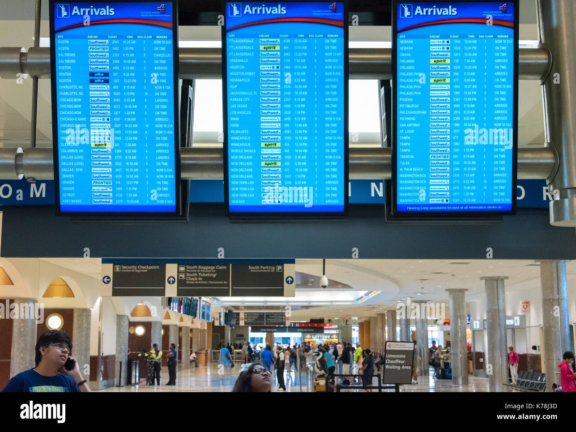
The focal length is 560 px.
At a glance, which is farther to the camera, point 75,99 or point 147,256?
point 147,256

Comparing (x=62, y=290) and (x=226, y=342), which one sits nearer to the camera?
(x=62, y=290)

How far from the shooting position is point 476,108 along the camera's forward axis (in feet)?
10.1

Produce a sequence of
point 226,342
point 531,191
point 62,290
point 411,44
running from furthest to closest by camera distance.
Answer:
point 226,342, point 62,290, point 531,191, point 411,44

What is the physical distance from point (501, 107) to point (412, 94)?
1.60ft

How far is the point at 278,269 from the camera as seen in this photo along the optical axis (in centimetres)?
1091

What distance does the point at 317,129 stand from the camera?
10.1ft

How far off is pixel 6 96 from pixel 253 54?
5042 millimetres

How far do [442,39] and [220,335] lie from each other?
6126 centimetres

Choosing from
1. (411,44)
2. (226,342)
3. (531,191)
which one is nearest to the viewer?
(411,44)

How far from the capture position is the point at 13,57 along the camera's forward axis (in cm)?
293

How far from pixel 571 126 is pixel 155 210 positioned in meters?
2.21

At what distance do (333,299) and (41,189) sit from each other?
3207 cm

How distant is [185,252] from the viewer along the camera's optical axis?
4407 mm

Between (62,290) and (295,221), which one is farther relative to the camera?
(62,290)

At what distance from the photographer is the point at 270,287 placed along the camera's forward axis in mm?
10743

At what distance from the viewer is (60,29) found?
118 inches

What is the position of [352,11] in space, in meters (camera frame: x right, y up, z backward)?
(0.37, 1.18, -3.24)

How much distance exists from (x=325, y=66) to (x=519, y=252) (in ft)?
7.60

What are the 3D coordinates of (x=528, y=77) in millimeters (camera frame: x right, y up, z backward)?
(1308, 755, -3039)

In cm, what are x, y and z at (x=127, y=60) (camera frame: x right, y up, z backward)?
(-88, 85, -305)

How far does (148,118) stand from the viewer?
307 cm

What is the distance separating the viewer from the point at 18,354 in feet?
49.5
